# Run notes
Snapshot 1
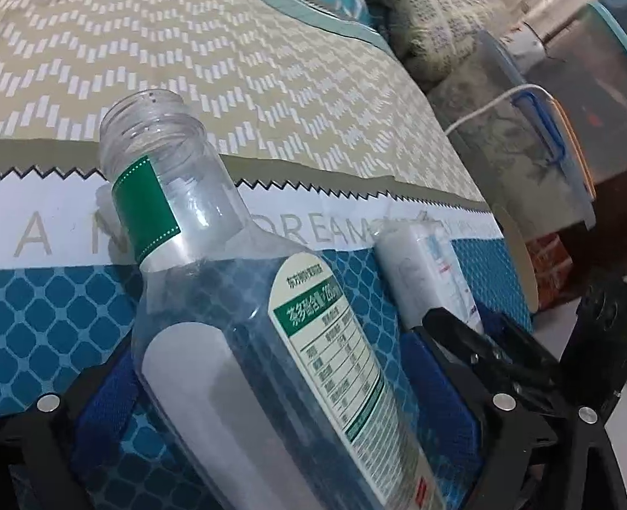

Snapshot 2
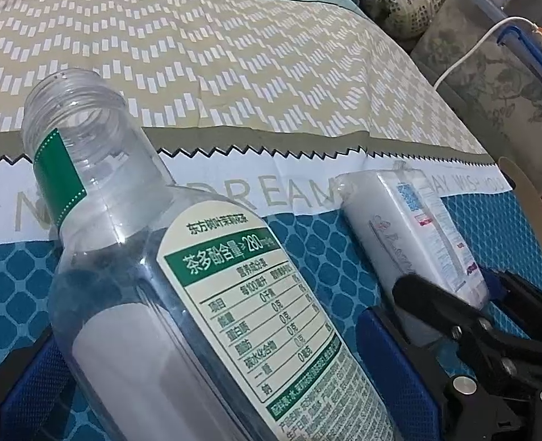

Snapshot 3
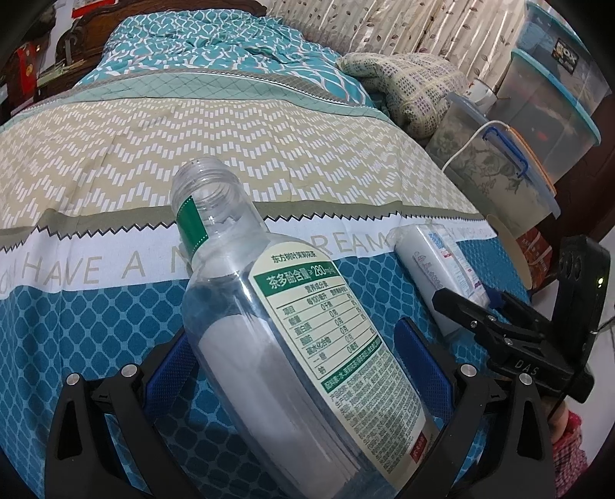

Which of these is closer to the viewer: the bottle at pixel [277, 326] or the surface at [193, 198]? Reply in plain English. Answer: The bottle at pixel [277, 326] is nearer the lens.
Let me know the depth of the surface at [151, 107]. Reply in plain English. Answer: It's roughly 229 mm from the lens.
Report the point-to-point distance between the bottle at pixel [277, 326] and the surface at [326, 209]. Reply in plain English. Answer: I get 148 mm.
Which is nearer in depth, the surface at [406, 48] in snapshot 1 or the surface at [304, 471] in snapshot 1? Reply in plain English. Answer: The surface at [304, 471] in snapshot 1 sits closer.
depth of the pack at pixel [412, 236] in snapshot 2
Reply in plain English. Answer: About 165 mm.
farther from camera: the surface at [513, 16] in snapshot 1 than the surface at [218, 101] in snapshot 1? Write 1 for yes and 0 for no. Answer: 1
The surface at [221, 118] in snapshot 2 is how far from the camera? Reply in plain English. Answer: Somewhere near 194 mm.
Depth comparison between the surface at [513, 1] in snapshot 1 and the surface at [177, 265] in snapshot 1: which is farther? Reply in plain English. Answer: The surface at [513, 1] in snapshot 1 is deeper.
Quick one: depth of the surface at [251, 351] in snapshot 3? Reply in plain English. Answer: It's 65 mm away.
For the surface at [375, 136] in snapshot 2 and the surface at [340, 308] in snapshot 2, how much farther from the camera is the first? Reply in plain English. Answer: Around 112 mm, I think.
